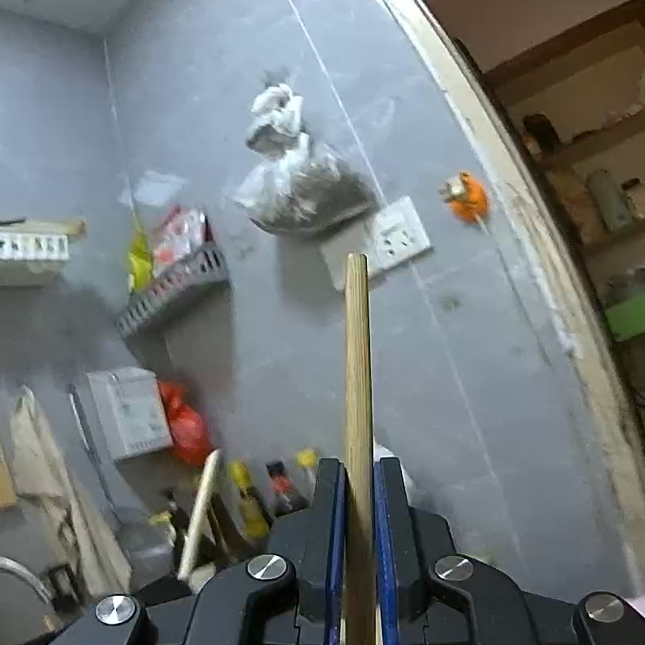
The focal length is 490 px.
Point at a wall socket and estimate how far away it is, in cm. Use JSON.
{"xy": [388, 237], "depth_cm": 72.5}
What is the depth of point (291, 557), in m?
0.08
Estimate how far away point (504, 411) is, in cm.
66.5
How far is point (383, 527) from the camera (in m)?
0.10
